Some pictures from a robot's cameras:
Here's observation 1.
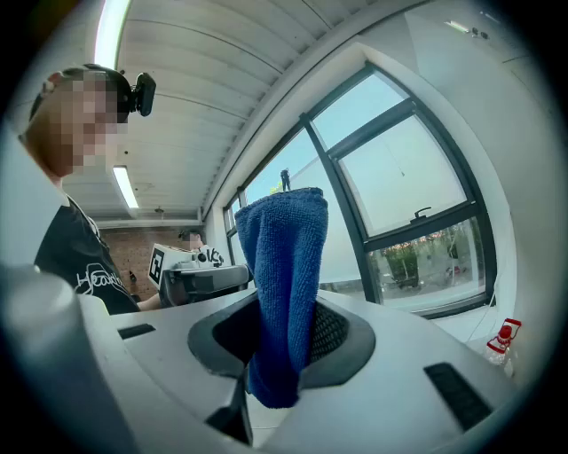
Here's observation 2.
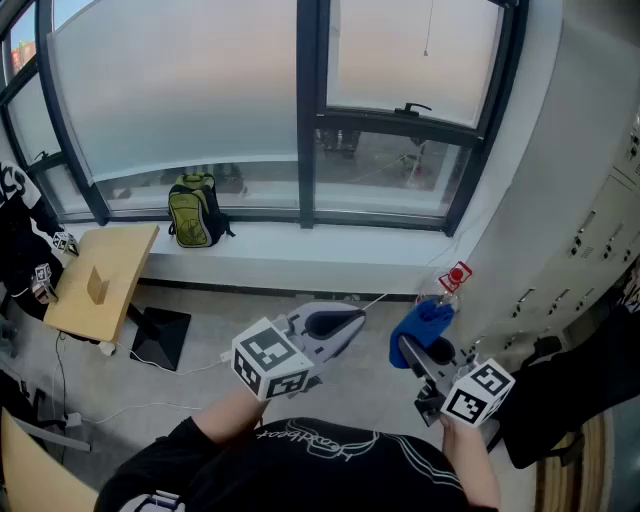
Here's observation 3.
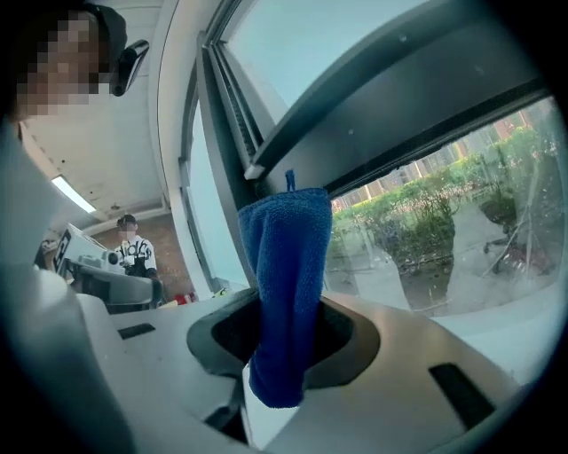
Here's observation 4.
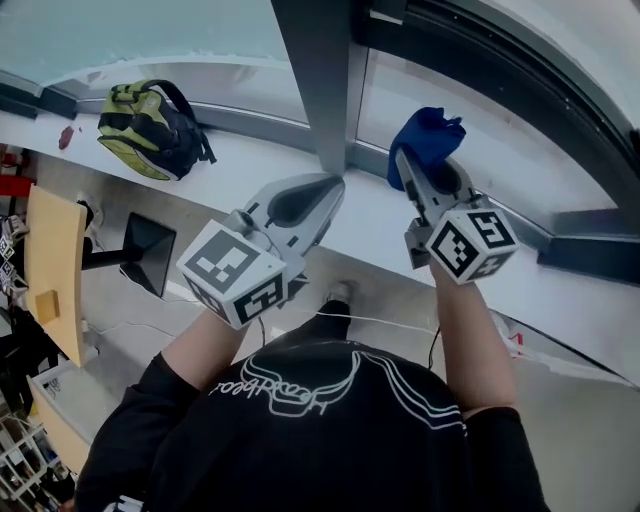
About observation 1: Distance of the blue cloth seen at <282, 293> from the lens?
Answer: 77 millimeters
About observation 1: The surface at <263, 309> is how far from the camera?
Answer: 78 millimeters
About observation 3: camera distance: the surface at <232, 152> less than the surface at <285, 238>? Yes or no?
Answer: no
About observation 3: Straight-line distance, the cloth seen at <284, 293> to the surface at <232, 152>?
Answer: 255 millimeters
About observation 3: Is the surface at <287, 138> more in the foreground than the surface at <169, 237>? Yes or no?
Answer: yes
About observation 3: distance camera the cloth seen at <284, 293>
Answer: 77 millimeters
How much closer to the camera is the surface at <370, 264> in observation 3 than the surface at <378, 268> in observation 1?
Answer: 724 millimeters
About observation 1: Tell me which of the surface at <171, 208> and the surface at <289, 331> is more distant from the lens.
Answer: the surface at <171, 208>
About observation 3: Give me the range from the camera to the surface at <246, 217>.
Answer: 96 millimeters
